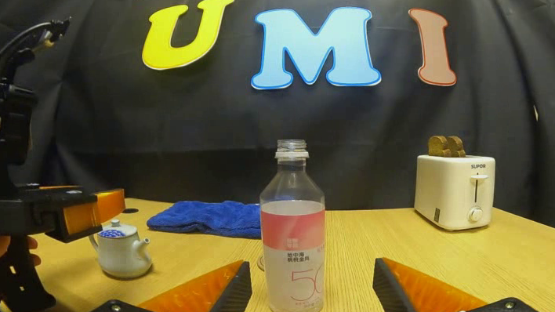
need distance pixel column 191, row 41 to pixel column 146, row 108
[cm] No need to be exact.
28
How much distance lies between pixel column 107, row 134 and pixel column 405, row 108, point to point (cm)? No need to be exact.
96
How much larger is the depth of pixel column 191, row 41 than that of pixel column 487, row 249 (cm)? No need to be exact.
42
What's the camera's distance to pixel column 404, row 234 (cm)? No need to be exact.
42
